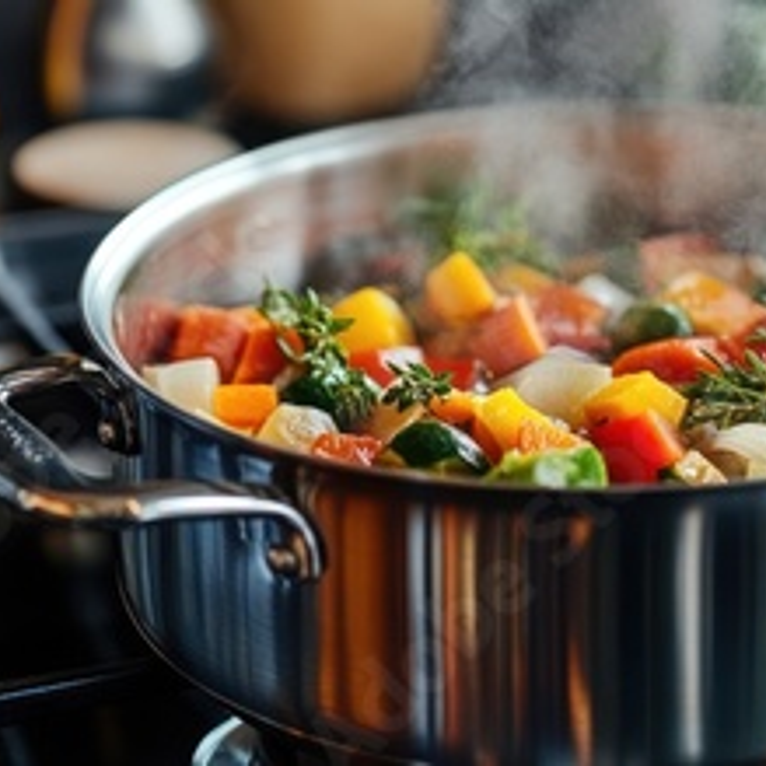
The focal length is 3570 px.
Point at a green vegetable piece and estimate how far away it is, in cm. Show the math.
Pixel: (554, 470)
Opposite edges: (484, 477), (603, 466)
Size in the image = sqrt((603 - 484)**2 + (477 - 466)**2) = 120 px
Real size ~ 2.6 cm
Depth = focal length * real size / size in the image = 3570 * 2.6 / 120 = 77.3 cm
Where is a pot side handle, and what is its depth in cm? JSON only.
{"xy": [78, 491], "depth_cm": 74.3}
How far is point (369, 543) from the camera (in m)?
0.748
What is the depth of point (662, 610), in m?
0.743
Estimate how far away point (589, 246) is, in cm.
102.5
